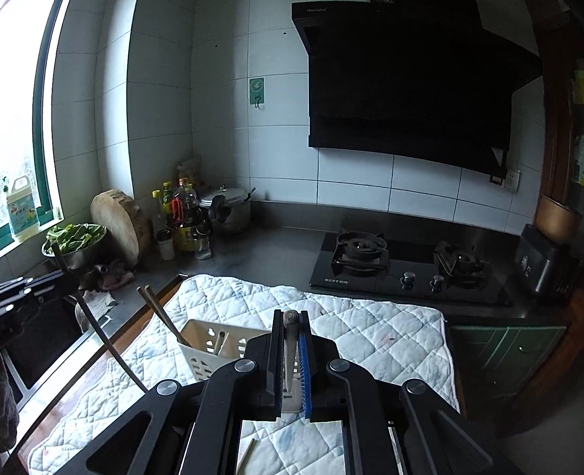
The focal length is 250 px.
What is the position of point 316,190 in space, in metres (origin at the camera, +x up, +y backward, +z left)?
(0.214, -1.120, -0.111)

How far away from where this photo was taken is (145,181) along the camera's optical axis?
896 millimetres

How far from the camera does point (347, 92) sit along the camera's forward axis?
839 millimetres

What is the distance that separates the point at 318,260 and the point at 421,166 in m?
0.61

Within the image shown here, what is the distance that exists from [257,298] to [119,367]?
0.39 m

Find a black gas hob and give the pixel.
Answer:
[405, 263]

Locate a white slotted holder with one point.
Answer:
(207, 352)

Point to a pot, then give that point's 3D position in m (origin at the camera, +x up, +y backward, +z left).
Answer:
[229, 211], at (0.109, -0.988, 0.253)

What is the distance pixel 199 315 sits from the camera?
0.57 meters

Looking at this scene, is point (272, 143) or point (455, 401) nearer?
point (455, 401)

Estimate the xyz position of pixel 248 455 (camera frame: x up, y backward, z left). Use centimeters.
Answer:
(-32.6, -26.3, 6.4)

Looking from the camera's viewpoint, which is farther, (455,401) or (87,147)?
(87,147)

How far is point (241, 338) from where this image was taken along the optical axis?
36.2 cm

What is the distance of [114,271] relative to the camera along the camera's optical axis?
723 mm

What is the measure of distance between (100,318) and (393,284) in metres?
0.92

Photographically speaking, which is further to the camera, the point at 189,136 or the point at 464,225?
the point at 189,136

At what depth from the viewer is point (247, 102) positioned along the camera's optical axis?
102.8cm

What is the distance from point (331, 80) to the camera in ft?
2.73

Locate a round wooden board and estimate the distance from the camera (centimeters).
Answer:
(116,223), 72.0 centimeters

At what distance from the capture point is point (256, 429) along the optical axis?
1.020 feet

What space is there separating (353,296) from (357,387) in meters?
0.67
